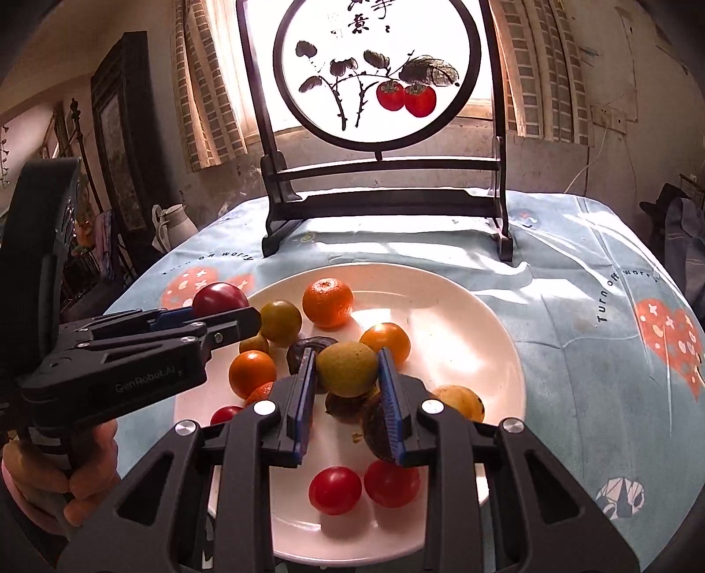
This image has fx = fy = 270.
Prompt: Which one's further back, pixel column 358, row 123 or pixel column 504, row 120? Tell me briefly.
Response: Farther: pixel column 358, row 123

Prompt: Depth of pixel column 259, row 389 from the viewer? Tell me briefly.
Response: Around 6.3 inches.

Prompt: Which is the far one, pixel column 236, row 325 or pixel column 289, row 446? Tell me briefly.
Response: That would be pixel column 236, row 325.

Prompt: please estimate depth for pixel column 326, row 71
Tell me briefly.
Response: It's roughly 11.5 inches from the lens.

Prompt: depth from camera for pixel column 316, row 446
Tell me briefly.
Response: Its depth is about 6.2 inches.

Prompt: Can you estimate how far pixel column 259, row 389 is from pixel column 504, row 120? Tell me briefly.
Response: Close to 15.4 inches.

